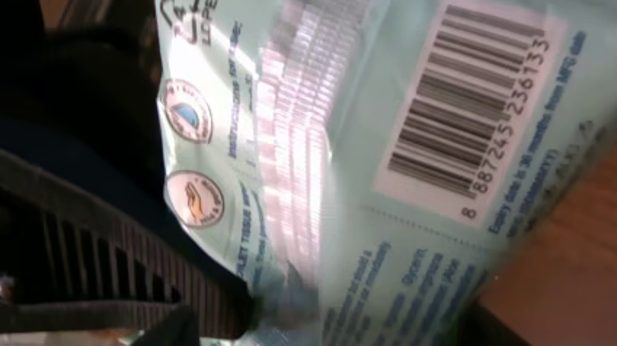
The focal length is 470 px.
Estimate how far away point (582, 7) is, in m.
0.066
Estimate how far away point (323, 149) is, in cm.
7.9
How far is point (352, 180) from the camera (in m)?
0.079
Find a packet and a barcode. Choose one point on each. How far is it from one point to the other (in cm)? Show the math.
Packet: at (418, 57), depth ≈ 7.2 cm
Barcode: at (483, 71), depth ≈ 7.0 cm
Offset in the image plane ≈ 1.0 cm
Depth offset = 7.2 - 7.0 = 0.2 cm
Total distance = √(offset in the image plane² + depth offset²) = √(1.0² + 0.2²) = 1.0 cm
